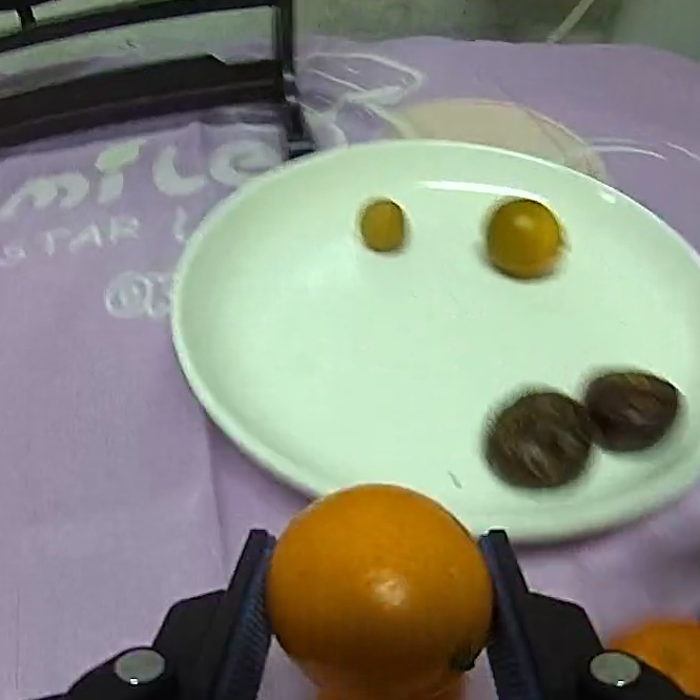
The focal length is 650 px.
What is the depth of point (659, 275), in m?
0.312
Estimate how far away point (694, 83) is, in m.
0.502
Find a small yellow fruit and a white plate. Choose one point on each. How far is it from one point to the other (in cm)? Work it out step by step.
Small yellow fruit: pixel (522, 233), depth: about 30.0 cm
White plate: pixel (342, 362), depth: about 28.0 cm
Difference in the image plane: about 10.6 cm
Depth difference = 30.0 - 28.0 = 2.0 cm
Straight-line distance = sqrt(difference in the image plane^2 + depth difference^2) = sqrt(10.6^2 + 2.0^2) = 10.8 cm
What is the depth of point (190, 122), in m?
0.417
